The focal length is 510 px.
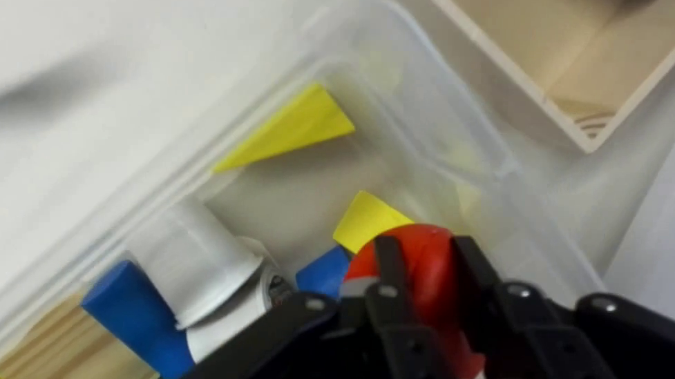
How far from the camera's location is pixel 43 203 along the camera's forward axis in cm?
24.2

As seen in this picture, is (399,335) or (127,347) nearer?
(399,335)

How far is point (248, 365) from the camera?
96 millimetres

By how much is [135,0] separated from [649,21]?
220mm

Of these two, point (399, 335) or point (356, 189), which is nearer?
point (399, 335)

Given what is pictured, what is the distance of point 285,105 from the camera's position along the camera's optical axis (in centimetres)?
22.6

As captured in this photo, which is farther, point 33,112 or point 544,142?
point 544,142

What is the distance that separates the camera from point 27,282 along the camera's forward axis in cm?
25.2

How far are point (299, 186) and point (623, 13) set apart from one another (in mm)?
170

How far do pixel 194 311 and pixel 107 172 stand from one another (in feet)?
0.272

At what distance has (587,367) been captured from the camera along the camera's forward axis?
0.298ft

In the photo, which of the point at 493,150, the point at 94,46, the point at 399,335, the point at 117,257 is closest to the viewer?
the point at 399,335

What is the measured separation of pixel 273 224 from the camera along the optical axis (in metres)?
0.257

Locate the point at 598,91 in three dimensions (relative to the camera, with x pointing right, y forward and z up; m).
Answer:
(0.110, 0.218, 0.041)

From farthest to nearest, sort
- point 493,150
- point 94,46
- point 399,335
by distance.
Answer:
1. point 94,46
2. point 493,150
3. point 399,335

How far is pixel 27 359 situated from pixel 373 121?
20.7 cm

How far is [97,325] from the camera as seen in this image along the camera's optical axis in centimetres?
24.7

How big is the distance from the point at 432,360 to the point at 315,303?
0.035 meters

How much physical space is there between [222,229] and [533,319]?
14.9 centimetres

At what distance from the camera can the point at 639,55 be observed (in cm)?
21.1

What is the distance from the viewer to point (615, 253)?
0.283 m

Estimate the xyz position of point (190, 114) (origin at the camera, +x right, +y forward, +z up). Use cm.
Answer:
(-6.9, 23.8, 3.5)

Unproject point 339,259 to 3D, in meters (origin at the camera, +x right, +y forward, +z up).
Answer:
(0.001, 0.251, -0.035)
